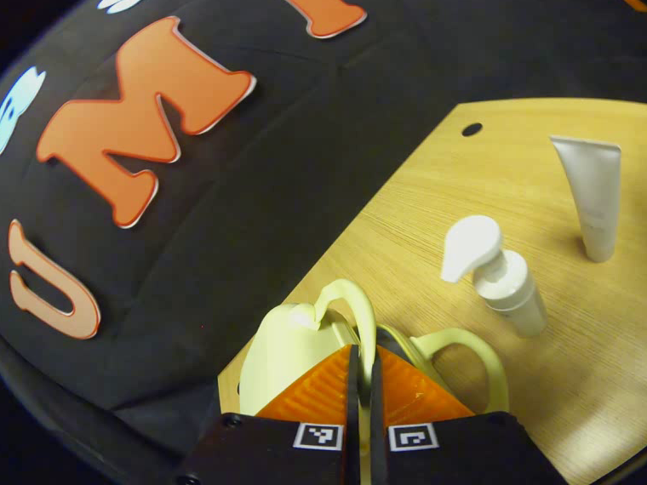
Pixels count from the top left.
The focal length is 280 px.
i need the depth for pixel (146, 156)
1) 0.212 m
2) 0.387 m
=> 2)
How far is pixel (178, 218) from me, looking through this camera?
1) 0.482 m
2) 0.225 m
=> 1)
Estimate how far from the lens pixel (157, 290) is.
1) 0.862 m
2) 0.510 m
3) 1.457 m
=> 2)
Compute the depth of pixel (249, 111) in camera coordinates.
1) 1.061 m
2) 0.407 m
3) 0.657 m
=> 2)
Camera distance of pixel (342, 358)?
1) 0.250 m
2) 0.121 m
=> 2)
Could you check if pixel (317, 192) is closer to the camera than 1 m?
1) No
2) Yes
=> 2)
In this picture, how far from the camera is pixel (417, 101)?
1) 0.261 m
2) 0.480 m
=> 2)
